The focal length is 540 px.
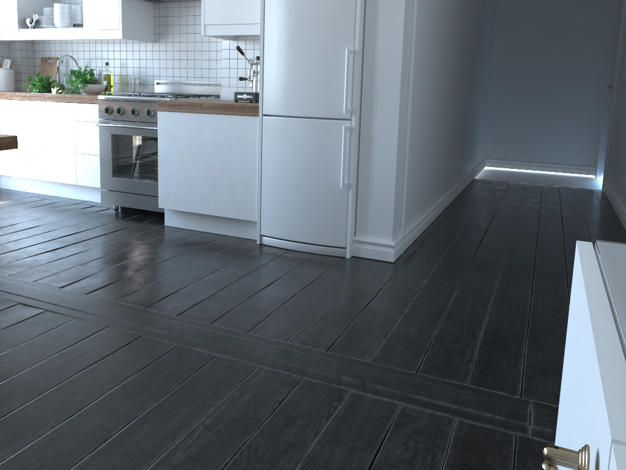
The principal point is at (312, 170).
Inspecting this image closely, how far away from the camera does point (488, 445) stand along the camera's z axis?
59.8 inches

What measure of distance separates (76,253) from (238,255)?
93cm

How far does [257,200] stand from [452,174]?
7.46 feet

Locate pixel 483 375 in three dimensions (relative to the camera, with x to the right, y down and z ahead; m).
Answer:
(0.60, 0.72, 1.90)

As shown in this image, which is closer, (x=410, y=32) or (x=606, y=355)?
(x=606, y=355)

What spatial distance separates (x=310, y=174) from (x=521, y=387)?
168cm

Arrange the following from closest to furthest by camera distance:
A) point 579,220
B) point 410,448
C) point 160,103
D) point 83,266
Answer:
point 410,448 → point 83,266 → point 160,103 → point 579,220

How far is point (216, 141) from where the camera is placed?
11.3 feet

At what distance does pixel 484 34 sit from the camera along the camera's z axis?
6260mm

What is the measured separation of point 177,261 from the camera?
9.92 feet

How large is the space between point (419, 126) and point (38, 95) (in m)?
3.16

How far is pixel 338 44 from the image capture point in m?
3.03

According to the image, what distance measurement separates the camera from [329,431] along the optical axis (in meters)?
1.56

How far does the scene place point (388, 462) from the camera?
4.71ft

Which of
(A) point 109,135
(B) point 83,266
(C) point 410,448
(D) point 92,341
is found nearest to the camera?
(C) point 410,448

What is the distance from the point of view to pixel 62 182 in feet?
14.8

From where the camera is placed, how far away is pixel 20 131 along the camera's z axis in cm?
465

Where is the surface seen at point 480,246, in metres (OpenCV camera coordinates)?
(1.09, 0.50, 3.51)

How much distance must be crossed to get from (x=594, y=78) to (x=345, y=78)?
5.17m

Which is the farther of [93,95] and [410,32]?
[93,95]

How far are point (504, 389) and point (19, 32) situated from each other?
15.5 feet

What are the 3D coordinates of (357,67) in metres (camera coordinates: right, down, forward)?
(0.25, -0.58, 3.02)

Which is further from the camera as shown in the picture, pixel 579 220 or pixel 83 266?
pixel 579 220
